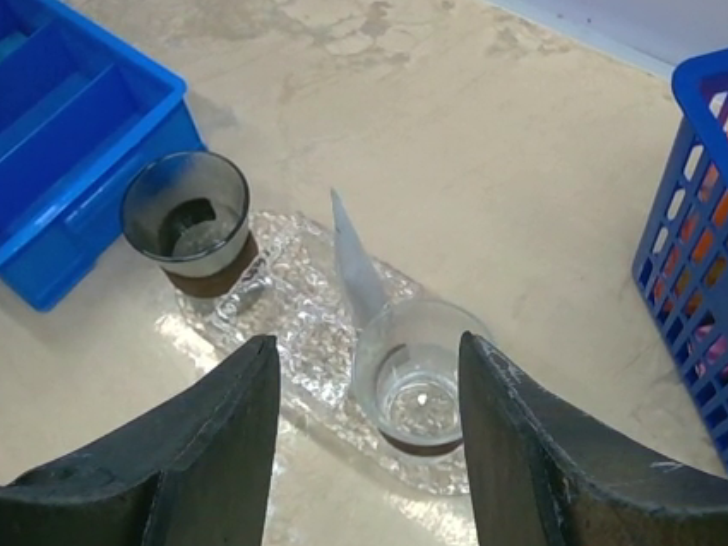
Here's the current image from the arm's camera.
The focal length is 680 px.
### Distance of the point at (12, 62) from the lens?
56.4 cm

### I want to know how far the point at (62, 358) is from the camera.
50.5 cm

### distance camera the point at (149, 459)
8.0 cm

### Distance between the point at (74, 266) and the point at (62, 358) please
7.0 cm

